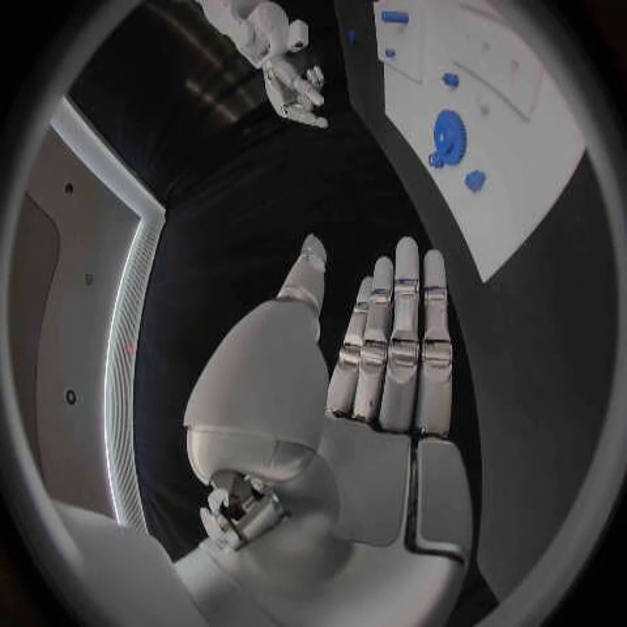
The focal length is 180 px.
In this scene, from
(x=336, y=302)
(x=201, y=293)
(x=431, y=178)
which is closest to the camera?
(x=431, y=178)

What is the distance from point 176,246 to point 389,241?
5.045 feet

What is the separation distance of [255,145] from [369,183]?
3.560ft

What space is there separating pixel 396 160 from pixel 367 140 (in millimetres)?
798

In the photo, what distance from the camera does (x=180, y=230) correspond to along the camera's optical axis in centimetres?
119.5

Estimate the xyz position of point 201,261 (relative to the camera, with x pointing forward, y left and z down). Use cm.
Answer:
(99.5, 75.2, -26.5)

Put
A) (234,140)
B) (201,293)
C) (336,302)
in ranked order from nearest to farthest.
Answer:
(336,302) < (201,293) < (234,140)

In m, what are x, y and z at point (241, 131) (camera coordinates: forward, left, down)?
(1.109, 0.642, -1.215)

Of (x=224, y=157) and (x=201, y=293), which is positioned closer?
(x=201, y=293)

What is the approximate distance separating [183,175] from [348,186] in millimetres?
1579

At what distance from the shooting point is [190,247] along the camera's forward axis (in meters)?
1.079

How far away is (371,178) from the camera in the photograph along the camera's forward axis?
846 mm

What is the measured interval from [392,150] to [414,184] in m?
0.138

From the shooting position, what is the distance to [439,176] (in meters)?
0.236

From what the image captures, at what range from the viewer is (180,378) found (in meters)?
0.802

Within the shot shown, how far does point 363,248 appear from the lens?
75.5cm

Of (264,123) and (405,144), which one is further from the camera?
(264,123)

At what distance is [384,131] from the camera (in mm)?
391

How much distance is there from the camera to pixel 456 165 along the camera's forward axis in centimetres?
18.2

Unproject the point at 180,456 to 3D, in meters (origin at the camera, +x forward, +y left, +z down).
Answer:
(0.670, 0.743, 0.624)

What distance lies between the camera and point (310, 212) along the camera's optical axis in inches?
34.46

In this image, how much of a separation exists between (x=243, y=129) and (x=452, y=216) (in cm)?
163.6

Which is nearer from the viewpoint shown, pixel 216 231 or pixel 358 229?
pixel 358 229
